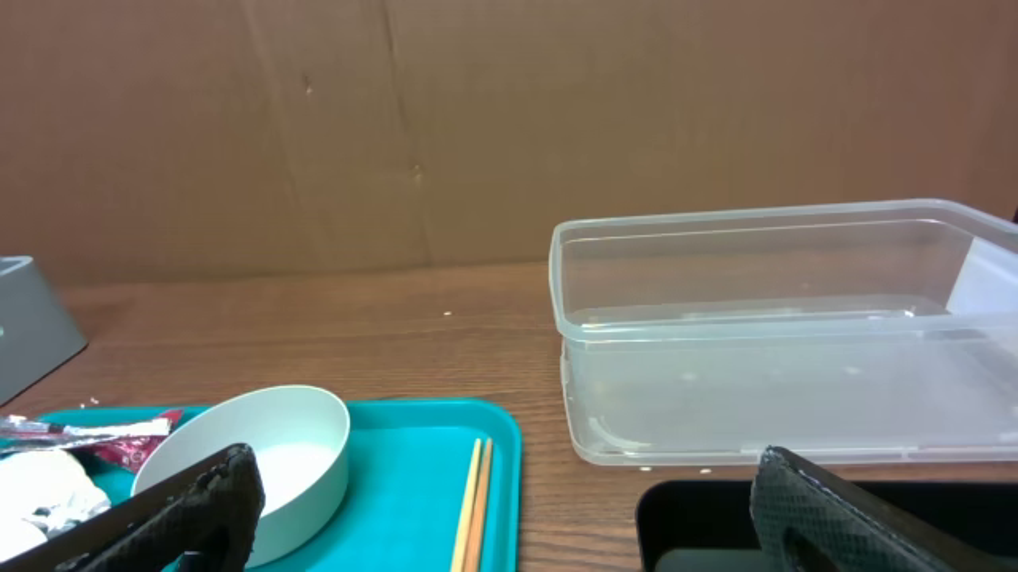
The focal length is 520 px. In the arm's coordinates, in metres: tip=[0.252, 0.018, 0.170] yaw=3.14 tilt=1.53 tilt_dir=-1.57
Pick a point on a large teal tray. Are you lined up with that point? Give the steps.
Large teal tray: at (390, 529)
Spot straight below the gripper: below the image
Gap right in the image ≈ -0.086 m
Gap up in the image ≈ 0.137 m
Image right, in the arm's axes = (cos(yaw), sin(yaw)) = (cos(3.14), sin(3.14)) = (-1.000, 0.002)
Image up, in the arm's axes = (-sin(yaw), cos(yaw)) = (-0.002, -1.000)
Move = gap right * image right + gap up * image up = -0.086 * (-1.000, 0.002) + 0.137 * (-0.002, -1.000) = (0.086, -0.137) m
New position = tip + move = (0.252, 0.018) + (0.086, -0.137) = (0.338, -0.119) m
Length of the move = sqrt(0.086^2 + (-0.137)^2) = 0.162 m
Lined up (within 0.02 m)? 0.162 >= 0.02, so no
